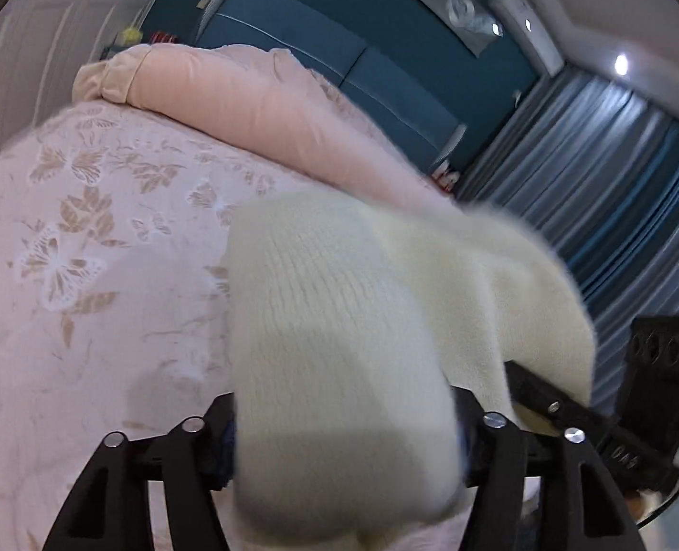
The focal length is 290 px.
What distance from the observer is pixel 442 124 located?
1871 millimetres

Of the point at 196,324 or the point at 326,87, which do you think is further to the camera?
the point at 326,87

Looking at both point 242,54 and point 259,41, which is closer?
point 242,54

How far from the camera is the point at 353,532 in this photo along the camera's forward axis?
0.06m

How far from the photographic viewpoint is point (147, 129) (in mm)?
469

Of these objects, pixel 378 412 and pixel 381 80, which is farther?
pixel 381 80

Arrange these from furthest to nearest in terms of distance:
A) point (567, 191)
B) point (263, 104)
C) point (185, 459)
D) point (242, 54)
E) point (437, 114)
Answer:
1. point (437, 114)
2. point (567, 191)
3. point (242, 54)
4. point (263, 104)
5. point (185, 459)

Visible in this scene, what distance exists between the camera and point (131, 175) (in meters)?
0.35

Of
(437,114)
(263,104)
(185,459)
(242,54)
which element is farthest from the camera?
(437,114)

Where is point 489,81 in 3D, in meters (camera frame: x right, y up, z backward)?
(1.146, 1.522, -1.698)

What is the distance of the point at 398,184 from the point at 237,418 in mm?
949

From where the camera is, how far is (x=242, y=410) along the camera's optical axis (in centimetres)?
7.5

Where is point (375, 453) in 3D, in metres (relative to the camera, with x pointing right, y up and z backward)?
(0.009, -0.045, -0.065)

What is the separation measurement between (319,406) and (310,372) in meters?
0.01

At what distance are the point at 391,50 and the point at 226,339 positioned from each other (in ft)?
6.41

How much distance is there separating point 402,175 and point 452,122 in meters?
1.39

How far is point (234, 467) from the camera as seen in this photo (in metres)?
0.07

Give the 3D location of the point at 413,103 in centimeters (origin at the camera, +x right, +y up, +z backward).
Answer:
(49.6, 117.6, -172.0)

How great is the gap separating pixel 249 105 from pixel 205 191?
32.1 centimetres

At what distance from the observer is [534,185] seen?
1.70 m

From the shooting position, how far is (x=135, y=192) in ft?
1.11

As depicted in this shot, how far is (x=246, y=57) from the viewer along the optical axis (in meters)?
1.06

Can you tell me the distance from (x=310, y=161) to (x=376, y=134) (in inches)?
31.10
